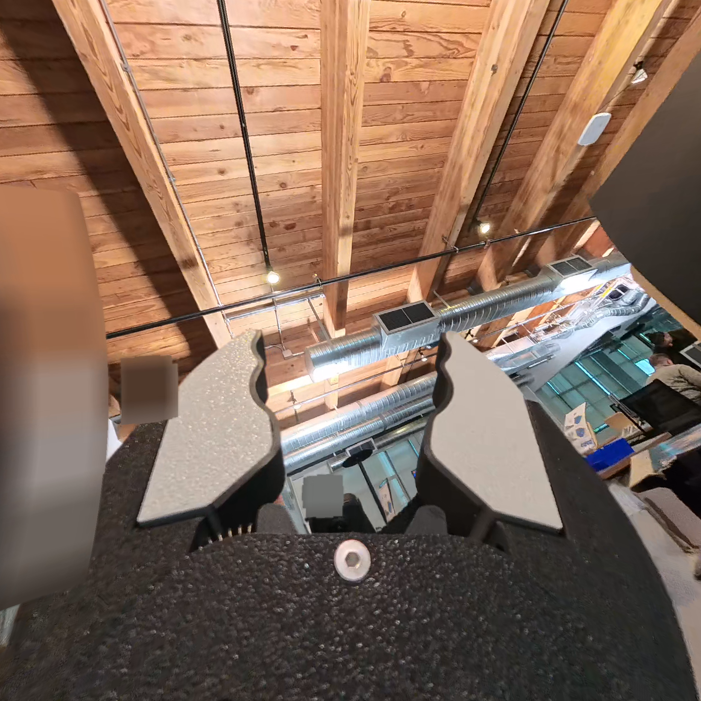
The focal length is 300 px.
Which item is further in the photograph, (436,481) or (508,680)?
(436,481)

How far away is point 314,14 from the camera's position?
69.01 inches

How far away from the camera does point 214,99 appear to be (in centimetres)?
185.3

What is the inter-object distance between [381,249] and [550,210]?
2670 mm

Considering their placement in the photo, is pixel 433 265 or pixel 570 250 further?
pixel 570 250

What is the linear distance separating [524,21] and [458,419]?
301.6 centimetres

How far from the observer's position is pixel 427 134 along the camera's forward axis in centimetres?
258.4

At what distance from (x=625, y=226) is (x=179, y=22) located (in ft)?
7.38

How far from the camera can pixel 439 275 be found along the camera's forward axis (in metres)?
3.62

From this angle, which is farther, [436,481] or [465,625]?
[436,481]

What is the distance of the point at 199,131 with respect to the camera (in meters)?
1.93

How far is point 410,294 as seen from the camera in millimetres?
4187

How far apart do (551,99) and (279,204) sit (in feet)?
9.10

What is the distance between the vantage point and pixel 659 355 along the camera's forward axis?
3.55 meters

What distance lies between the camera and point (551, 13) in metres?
2.28

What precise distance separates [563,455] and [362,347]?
3.17 meters

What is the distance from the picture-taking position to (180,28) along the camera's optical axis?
158.3 centimetres

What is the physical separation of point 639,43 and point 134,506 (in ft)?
13.40

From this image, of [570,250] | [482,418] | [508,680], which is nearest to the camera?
[508,680]

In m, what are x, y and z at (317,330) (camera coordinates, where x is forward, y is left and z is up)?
(3.917, 0.416, 0.260)

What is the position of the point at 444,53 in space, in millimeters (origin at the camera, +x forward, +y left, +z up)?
(2175, -687, 2149)

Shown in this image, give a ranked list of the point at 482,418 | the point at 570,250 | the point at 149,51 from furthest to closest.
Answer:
the point at 570,250 → the point at 149,51 → the point at 482,418

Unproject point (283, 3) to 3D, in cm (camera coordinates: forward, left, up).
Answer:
(167.3, 36.6, 192.2)
